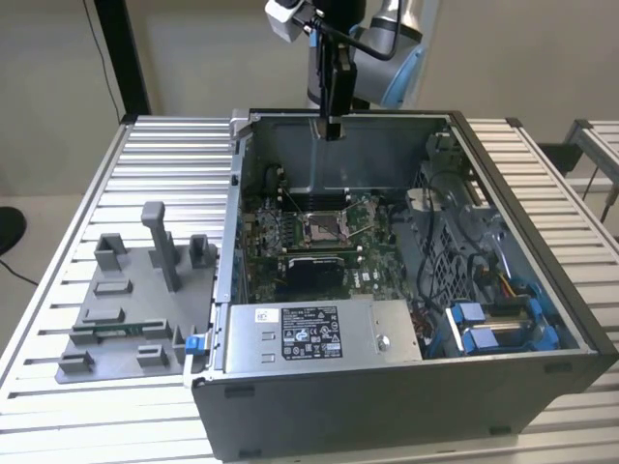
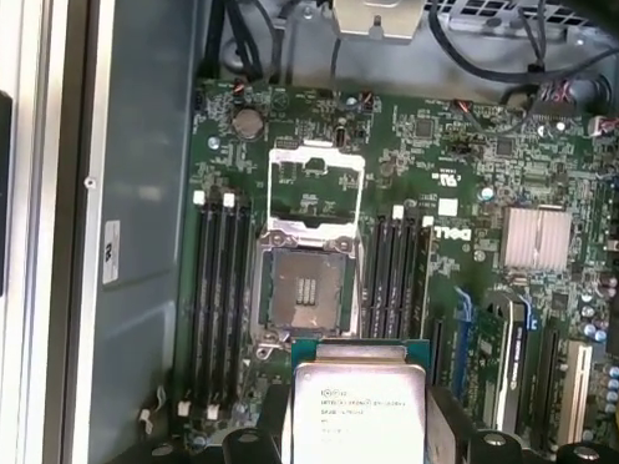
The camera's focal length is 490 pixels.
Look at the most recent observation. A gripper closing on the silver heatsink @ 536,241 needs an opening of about 4.8 centimetres.
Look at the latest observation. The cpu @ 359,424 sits 15.5 centimetres from the camera.
